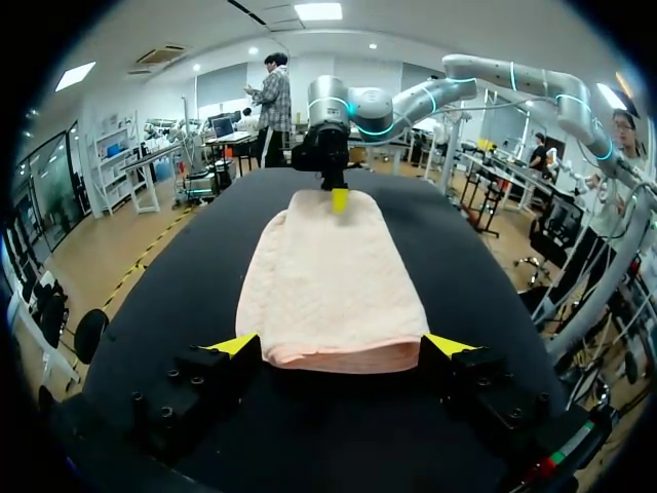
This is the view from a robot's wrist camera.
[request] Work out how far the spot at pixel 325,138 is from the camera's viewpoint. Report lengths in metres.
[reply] 0.392 m
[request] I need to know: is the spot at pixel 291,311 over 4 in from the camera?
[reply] Yes
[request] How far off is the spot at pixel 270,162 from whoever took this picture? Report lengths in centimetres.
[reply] 203.0 cm
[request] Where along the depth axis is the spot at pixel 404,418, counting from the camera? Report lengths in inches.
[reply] 6.1 in
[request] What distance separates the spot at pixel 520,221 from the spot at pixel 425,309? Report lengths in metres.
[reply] 3.606 m
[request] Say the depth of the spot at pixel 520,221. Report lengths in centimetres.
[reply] 248.6 cm
